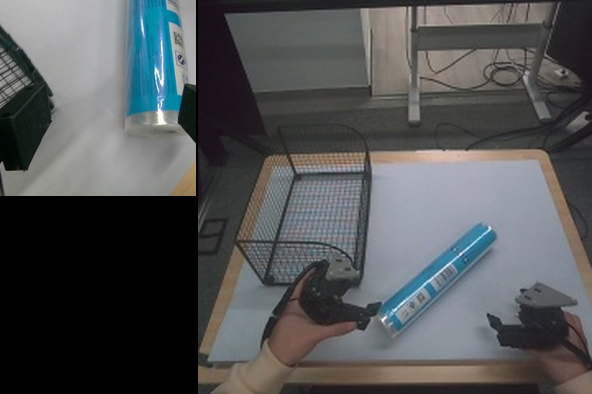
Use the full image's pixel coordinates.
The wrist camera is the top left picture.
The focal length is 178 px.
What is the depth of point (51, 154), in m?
0.177
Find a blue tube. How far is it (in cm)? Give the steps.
Location: (154, 65)
Edges: (126, 67), (187, 68)
Size in the image = √((187 - 126)² + (68 - 67)²) = 61 px
Real size ≈ 5.4 cm
Distance = focal length · real size / size in the image = 178 · 5.4 / 61 = 15.8 cm
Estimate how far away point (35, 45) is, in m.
0.219
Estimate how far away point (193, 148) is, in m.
0.184
